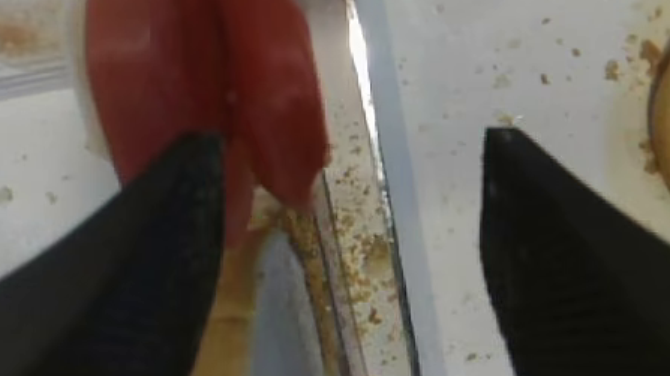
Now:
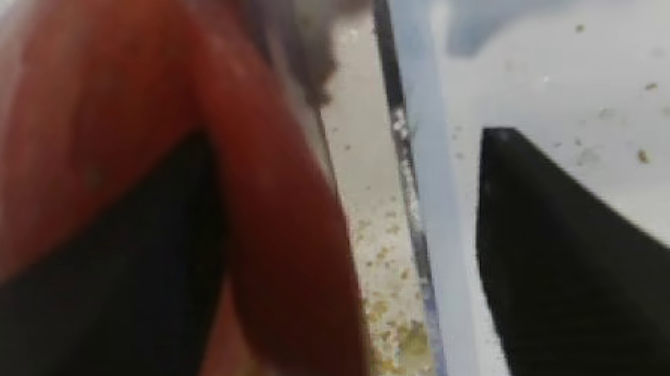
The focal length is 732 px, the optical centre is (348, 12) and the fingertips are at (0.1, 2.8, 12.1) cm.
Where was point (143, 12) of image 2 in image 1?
out of view
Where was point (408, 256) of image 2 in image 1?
[369, 175]
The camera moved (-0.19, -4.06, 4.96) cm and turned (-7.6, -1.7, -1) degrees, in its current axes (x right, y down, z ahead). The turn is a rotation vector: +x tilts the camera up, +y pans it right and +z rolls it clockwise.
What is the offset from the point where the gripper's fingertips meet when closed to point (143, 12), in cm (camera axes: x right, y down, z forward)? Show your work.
In image 1: out of view, so can't triangulate
Depth by eye ≈ 10.8 cm
Right of the camera = (x - centre x) · depth / focal length = (143 - 348) · 10.8 / 732 = -3.0 cm
Down from the camera = (y - centre y) · depth / focal length = (12 - 12) · 10.8 / 732 = 0.0 cm
Offset = (right, down, depth) - fingertips = (-3.0, 0.0, 10.8) - (0.1, 2.8, 12.1) = (-3.1, -2.8, -1.3) cm
Between the fingers? no
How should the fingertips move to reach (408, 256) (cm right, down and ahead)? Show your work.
In image 1: (369, 175)
Lens distortion: small
With the camera's turn undone = (369, 175) rotated by (7.6, 1.7, 1) degrees = (388, 76)
Shift in y = 76 - 256 = -180 px
Pixels from centre = 76 - 12 = 64 px
Depth = (focal length · move down - pixels from centre · move ahead) / shift = (732 · (-4.06) - 64 · 4.96) / (-180) = (-2971.92 - 317.44) / (-180) = -3289.36 / (-180) = 18.3 cm
Right of the camera = (x - centre x) · depth / focal length = (408 - 348) · 18.3 / 732 = 1.5 cm
Down from the camera = (y - centre y) · depth / focal length = (256 - 12) · 18.3 / 732 = 6.1 cm
Offset = (right, down, depth) - fingertips = (1.5, 6.1, 18.3) - (0.1, 2.8, 12.1) = (1.4, 3.3, 6.2) cm
Between the fingers? no
